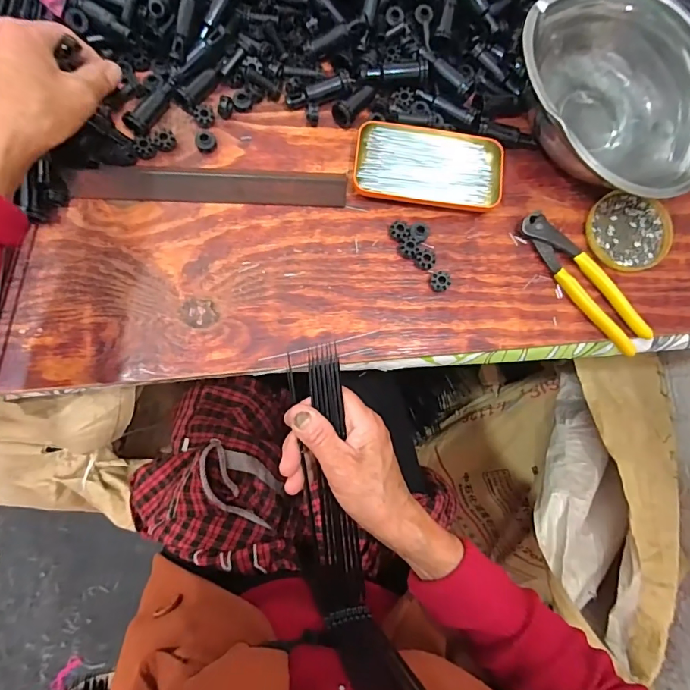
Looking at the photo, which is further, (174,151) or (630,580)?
(630,580)

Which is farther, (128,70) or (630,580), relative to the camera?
(630,580)

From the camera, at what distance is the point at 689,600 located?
779mm

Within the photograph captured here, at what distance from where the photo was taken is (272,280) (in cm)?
41.4

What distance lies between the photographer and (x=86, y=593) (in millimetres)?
1078

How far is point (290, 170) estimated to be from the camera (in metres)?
0.433

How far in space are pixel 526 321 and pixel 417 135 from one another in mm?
216

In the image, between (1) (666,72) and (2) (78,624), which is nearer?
(1) (666,72)

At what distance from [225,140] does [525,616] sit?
0.484 m

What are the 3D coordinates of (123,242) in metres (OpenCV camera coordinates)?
(-0.207, -0.096, 0.411)

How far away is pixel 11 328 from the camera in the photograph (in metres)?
0.392

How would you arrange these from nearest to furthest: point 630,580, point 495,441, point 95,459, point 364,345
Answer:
1. point 364,345
2. point 630,580
3. point 95,459
4. point 495,441

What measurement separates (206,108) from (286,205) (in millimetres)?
124

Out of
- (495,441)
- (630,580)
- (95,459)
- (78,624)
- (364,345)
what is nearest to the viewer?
(364,345)

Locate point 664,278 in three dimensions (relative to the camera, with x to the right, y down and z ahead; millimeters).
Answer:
(329, -69, 444)

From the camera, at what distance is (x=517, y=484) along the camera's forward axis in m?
0.914

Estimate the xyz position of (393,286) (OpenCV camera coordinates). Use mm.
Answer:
(47, -57, 420)

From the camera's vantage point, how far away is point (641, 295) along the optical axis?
1.452 feet

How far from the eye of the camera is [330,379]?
1.169 ft

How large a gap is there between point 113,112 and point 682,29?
1.794ft

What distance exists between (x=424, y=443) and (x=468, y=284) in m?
0.734

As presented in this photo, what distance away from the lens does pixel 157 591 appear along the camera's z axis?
502mm

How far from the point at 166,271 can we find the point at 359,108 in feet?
0.828
